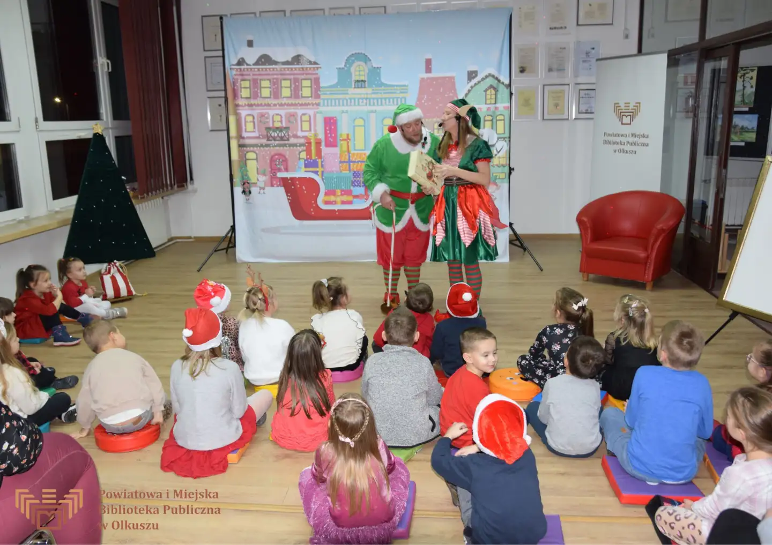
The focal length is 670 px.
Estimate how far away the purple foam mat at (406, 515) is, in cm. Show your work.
Endpoints: (414, 481), (396, 539)
Real span ≈ 22.3 cm
Span in pixels = √((414 − 396)² + (539 − 481)²) = 61 px
Depth = focal length × real span ÷ span in pixels = 670 × 22.3 ÷ 61 = 244.9 cm
